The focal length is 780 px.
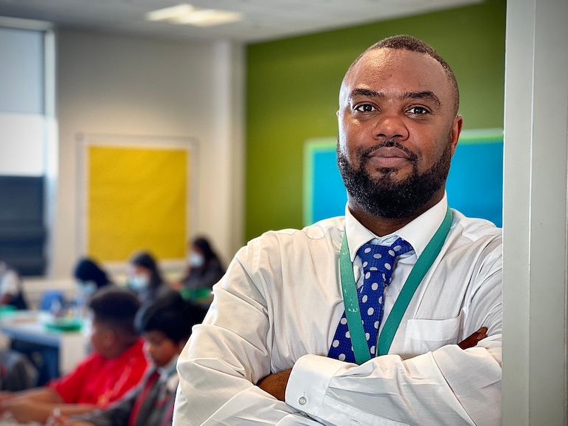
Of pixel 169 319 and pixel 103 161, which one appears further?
pixel 103 161

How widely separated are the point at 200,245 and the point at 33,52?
2.60m

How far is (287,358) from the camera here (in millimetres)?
1584

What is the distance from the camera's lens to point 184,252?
8841mm

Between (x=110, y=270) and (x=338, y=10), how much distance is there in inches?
142

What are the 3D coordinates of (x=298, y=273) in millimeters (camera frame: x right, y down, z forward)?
(31, 127, 1649)

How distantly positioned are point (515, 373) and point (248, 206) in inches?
304

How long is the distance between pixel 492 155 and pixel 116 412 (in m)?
4.08

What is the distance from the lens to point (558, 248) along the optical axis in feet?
3.55

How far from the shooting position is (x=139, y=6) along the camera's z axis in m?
6.96

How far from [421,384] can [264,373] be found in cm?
37

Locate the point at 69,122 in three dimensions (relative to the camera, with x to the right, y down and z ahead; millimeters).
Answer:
(-2191, -925, 7975)

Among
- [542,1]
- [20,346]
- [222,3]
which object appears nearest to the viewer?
[542,1]

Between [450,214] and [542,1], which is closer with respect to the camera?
[542,1]

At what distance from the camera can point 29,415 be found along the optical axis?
3546mm

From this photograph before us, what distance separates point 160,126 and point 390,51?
7224 millimetres

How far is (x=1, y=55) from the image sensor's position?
764 cm

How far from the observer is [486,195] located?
6324mm

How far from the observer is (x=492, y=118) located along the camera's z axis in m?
6.34

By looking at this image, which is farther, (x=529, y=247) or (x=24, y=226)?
(x=24, y=226)

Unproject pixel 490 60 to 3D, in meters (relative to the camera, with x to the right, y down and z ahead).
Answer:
(1.69, -1.24, 6.36)

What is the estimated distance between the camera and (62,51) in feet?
25.9

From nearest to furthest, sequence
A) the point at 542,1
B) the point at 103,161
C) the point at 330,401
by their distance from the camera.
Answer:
the point at 542,1 < the point at 330,401 < the point at 103,161
